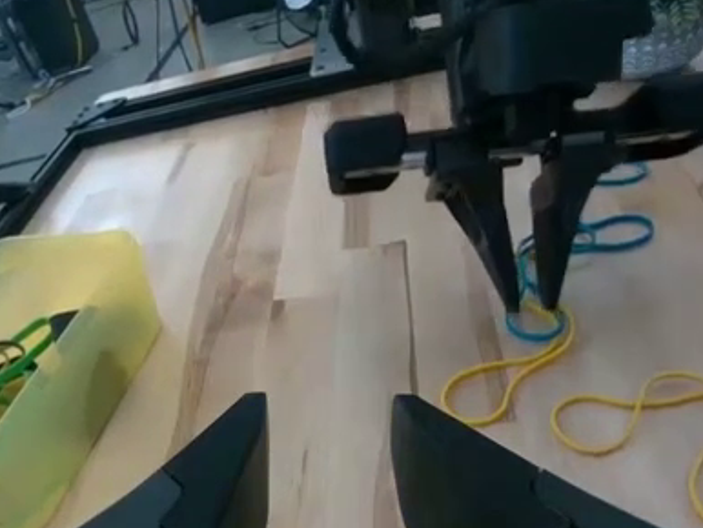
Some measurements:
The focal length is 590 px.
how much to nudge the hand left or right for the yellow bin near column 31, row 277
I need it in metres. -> left 0.184
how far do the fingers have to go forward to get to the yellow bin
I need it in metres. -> 0.299
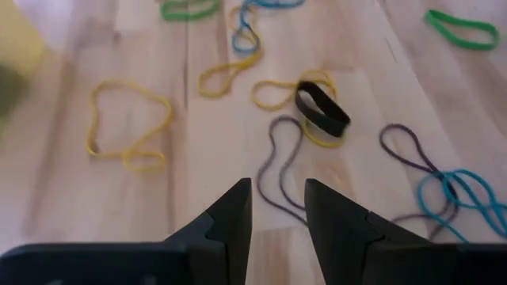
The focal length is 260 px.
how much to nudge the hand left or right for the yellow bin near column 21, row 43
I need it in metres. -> left 0.250
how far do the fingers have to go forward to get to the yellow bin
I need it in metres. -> 0.183
